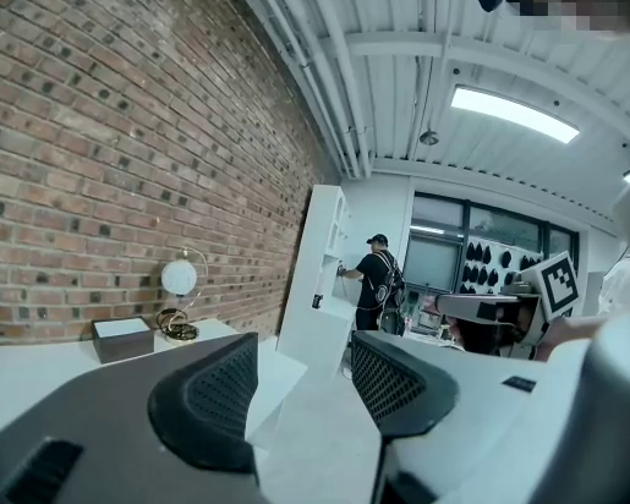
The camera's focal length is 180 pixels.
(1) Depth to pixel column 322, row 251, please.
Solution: 65.0 in
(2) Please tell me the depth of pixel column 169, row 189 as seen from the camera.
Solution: 23.1 in
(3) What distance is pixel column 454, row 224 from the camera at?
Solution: 101.0 in
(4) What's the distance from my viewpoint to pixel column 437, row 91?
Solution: 46.1 in
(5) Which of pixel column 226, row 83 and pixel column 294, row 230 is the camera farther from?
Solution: pixel column 294, row 230
